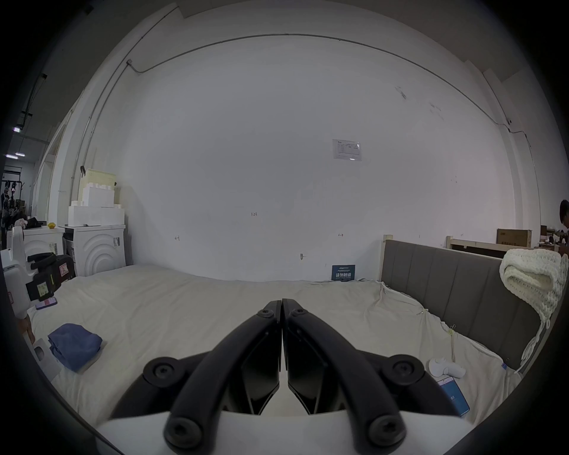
The z-distance from the camera to pixel (361, 336) is 48 centimetres.
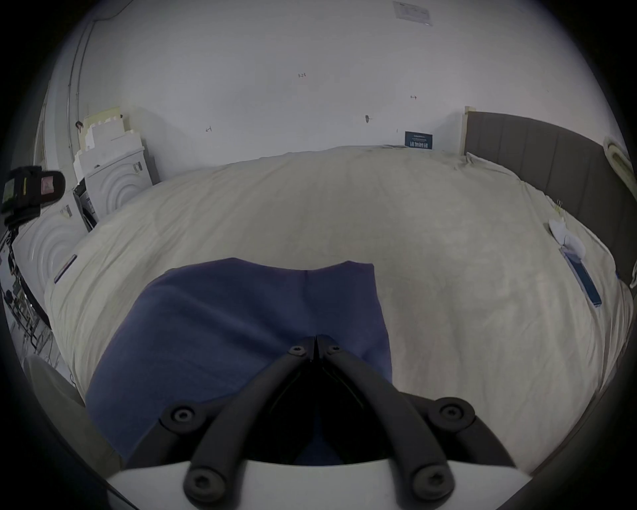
The z-distance from the camera to pixel (250, 117) is 87 centimetres.
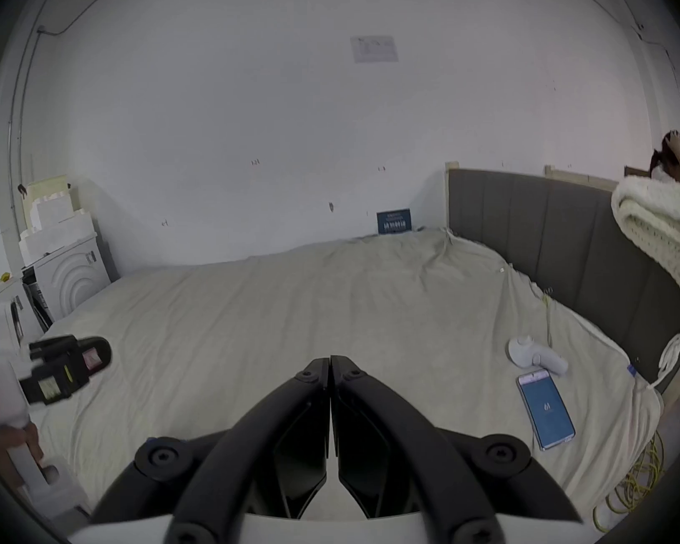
The z-distance from the camera to pixel (447, 314) is 52 centimetres.
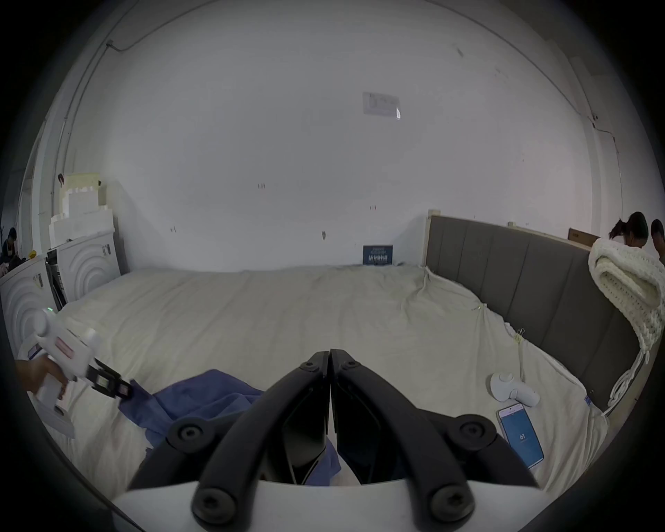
The z-distance from the camera to pixel (257, 233) is 104 centimetres.
